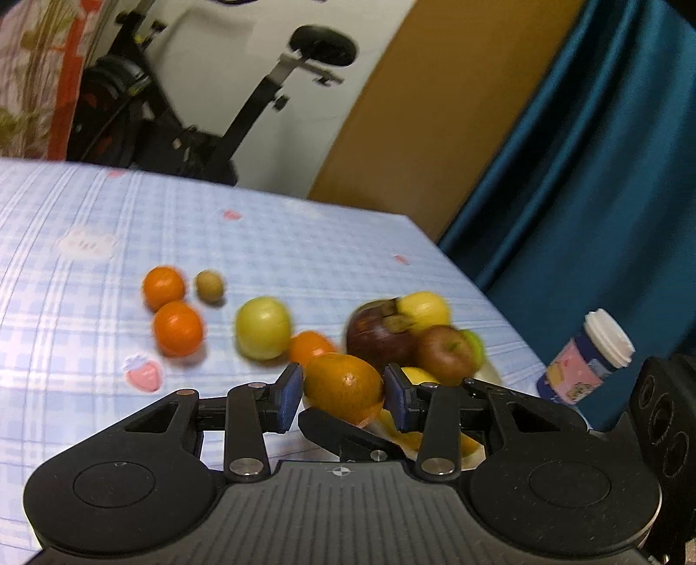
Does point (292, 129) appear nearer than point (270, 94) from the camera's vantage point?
No

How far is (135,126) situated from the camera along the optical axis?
0.805 meters

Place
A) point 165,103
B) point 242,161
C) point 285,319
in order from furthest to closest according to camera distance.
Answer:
1. point 242,161
2. point 165,103
3. point 285,319

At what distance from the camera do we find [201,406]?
90 millimetres

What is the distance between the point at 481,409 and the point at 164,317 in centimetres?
18.7

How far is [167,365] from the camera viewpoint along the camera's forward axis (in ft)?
0.637

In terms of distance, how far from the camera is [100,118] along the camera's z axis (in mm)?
740

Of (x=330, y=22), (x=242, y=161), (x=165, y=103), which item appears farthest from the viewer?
(x=242, y=161)

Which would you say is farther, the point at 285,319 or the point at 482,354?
the point at 482,354

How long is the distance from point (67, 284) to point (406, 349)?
281 mm

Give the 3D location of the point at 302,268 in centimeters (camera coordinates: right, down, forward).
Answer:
(-4.4, -2.7, 35.9)

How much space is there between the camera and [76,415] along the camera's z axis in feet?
0.433

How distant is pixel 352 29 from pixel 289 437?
1267 millimetres

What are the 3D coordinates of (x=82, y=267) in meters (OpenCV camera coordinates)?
(-0.218, -0.021, 0.208)

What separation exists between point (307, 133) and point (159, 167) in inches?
22.34

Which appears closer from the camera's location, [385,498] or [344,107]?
[385,498]

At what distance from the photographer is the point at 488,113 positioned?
551mm

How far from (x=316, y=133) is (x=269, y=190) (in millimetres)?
300

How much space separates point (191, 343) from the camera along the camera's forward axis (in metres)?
0.193

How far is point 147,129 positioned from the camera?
0.830 m

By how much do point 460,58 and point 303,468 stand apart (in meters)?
0.695

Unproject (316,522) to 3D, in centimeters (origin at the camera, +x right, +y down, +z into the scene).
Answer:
(-0.4, 4.0, 4.6)

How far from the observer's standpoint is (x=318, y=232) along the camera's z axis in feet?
1.462
